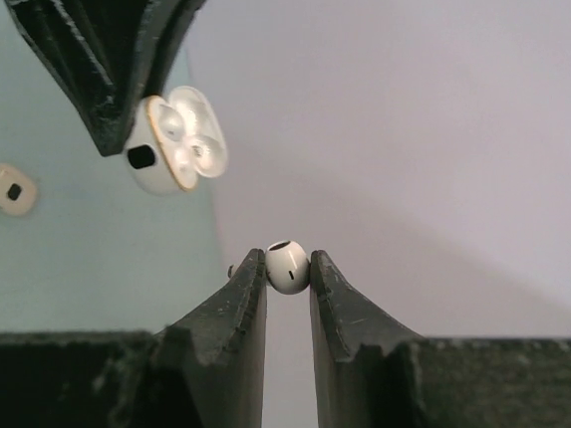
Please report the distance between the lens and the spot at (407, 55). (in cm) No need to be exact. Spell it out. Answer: Seventy-three centimetres.
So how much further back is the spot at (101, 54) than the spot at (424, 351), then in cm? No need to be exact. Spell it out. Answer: Sixteen centimetres.
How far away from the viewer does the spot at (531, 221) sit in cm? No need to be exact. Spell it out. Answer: Sixty-five centimetres.
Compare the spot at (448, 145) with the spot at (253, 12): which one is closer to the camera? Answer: The spot at (448, 145).
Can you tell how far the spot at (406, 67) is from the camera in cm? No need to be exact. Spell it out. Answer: Seventy-three centimetres.
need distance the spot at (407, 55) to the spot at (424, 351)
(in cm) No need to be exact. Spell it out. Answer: Seventy-eight centimetres.
